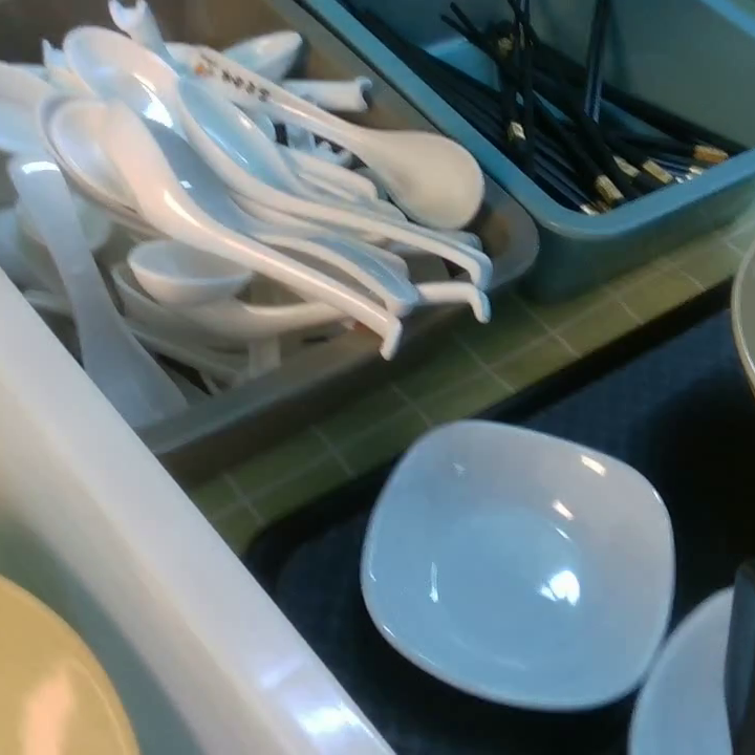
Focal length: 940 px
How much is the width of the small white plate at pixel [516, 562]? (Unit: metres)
~0.128 m

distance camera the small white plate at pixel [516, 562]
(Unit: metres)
~0.416 m

